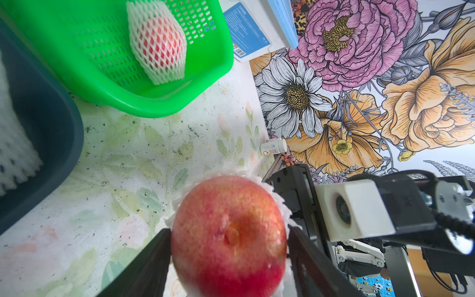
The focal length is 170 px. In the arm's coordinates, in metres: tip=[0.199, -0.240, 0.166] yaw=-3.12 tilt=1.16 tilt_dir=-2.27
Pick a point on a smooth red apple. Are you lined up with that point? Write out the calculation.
Smooth red apple: pixel (230, 239)
Where the gripper would land if it went straight down: (232, 237)
Gap right in the image ~ -0.017 m
Gap up in the image ~ 0.003 m
Image right, in the arm's axes = (cos(yaw), sin(yaw)) = (cos(-3.12), sin(-3.12)) = (-1.000, -0.022)
Image up, in the arm's axes = (-sin(yaw), cos(yaw)) = (0.022, -1.000)
Move = gap right * image right + gap up * image up = -0.017 * (-1.000, -0.022) + 0.003 * (0.022, -1.000) = (0.017, -0.003) m
New position = tip + move = (0.199, -0.240) + (0.017, -0.003) = (0.216, -0.243) m
Distance to move = sqrt(0.017**2 + (-0.003)**2) = 0.017 m
Lined up (within 0.02 m)? 0.017 < 0.02, so yes
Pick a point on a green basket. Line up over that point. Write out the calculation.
Green basket: pixel (114, 84)
Where the gripper would land if it went straight down: (232, 237)
Gap right in the image ~ -0.049 m
Gap up in the image ~ 0.095 m
Image right, in the arm's axes = (cos(yaw), sin(yaw)) = (cos(-3.12), sin(-3.12)) = (-1.000, -0.022)
Image up, in the arm's axes = (-sin(yaw), cos(yaw)) = (0.022, -1.000)
Move = gap right * image right + gap up * image up = -0.049 * (-1.000, -0.022) + 0.095 * (0.022, -1.000) = (0.051, -0.094) m
New position = tip + move = (0.199, -0.240) + (0.051, -0.094) = (0.250, -0.334) m
Distance to move = sqrt(0.051**2 + (-0.094)**2) = 0.107 m
Already lined up (within 0.02 m)? 0.107 >= 0.02, so no
